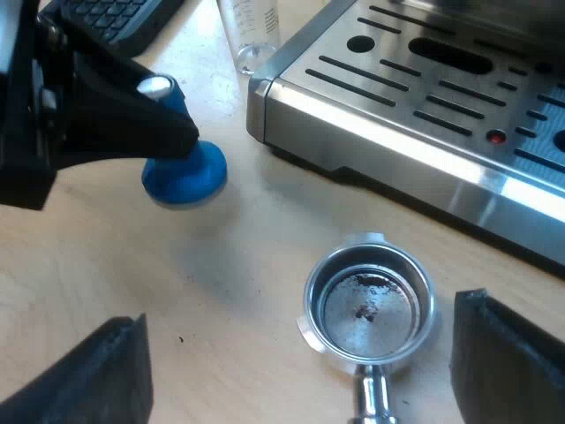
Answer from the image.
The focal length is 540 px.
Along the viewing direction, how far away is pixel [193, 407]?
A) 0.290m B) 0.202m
A
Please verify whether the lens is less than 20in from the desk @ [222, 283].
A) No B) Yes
B
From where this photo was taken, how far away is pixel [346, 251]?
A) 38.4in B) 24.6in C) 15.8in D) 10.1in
D
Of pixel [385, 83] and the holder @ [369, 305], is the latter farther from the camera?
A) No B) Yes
A
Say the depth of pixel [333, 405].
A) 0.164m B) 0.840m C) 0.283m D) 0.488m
C
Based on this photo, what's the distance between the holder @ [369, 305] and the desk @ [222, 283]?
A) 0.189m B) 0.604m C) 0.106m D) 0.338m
C
